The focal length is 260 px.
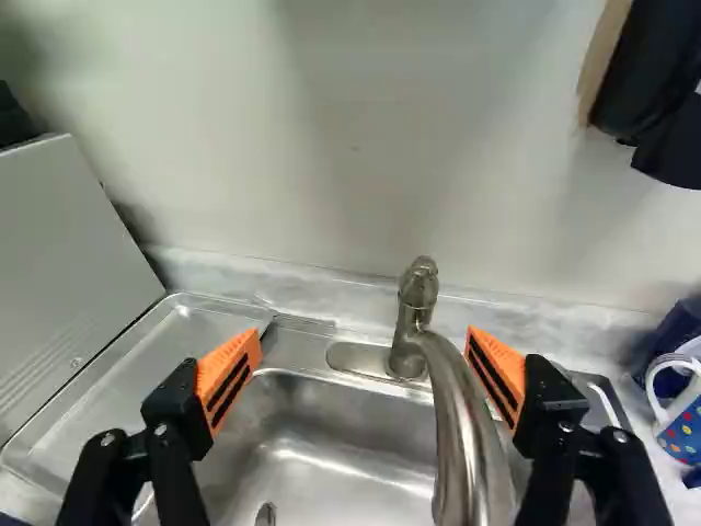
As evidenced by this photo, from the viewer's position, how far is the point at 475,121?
0.29m

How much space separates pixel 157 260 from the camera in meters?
0.53

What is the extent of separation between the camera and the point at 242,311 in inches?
19.81

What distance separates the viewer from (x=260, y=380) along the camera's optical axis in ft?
1.39

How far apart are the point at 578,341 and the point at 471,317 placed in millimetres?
164

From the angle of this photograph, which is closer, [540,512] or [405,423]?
[540,512]

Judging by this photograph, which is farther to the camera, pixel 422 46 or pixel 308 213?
pixel 308 213

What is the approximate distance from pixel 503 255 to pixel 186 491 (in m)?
0.41

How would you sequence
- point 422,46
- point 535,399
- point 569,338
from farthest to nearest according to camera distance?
point 569,338 → point 422,46 → point 535,399

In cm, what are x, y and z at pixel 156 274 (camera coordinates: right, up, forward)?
(-43.0, 0.2, 54.6)

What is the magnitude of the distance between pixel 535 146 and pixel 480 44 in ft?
0.39

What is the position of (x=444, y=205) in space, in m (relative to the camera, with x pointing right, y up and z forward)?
(0.111, 0.095, 0.353)

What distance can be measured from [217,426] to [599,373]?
1.751 feet

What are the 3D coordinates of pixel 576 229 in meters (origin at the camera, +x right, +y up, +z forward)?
(0.276, 0.059, 0.333)

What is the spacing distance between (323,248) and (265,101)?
0.708 feet

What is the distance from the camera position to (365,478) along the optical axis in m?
0.47

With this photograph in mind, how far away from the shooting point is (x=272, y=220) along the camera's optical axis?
43.2cm

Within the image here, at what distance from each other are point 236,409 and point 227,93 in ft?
1.45

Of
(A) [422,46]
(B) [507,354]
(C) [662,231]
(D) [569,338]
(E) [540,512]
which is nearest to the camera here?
(E) [540,512]

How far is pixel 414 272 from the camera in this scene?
29.8cm

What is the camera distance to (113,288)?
422 millimetres

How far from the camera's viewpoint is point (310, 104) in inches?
12.33

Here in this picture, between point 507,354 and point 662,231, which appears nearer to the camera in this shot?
point 507,354
